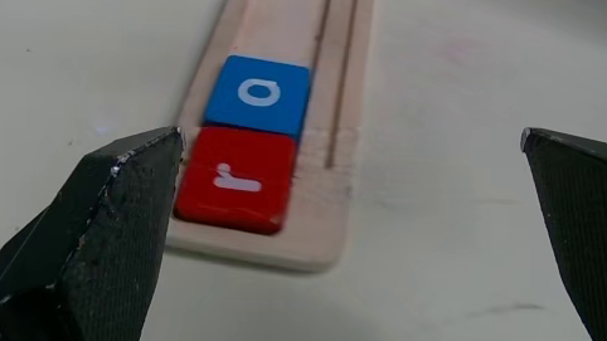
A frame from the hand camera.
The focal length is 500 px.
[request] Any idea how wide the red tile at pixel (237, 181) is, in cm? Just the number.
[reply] 3.1
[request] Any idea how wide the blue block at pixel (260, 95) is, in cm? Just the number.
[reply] 3.2
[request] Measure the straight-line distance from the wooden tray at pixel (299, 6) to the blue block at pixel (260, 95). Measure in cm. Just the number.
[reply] 6.0
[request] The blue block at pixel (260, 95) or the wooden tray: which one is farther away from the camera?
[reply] wooden tray
